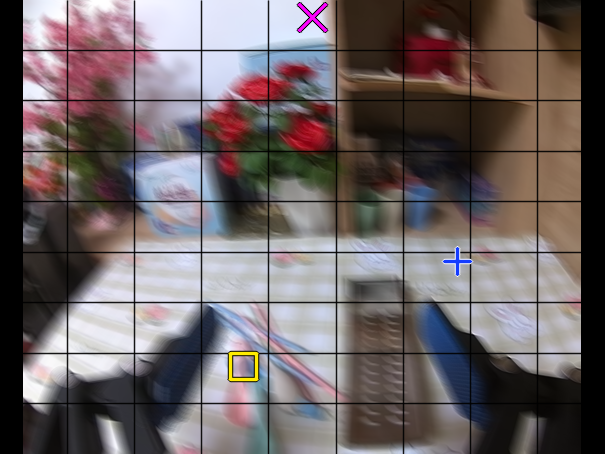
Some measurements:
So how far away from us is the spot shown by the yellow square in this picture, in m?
About 0.35 m.
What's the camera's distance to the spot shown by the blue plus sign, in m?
About 0.52 m.
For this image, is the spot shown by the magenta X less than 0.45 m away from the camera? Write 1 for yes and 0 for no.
0
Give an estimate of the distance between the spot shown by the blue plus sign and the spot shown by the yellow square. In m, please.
About 0.47 m.
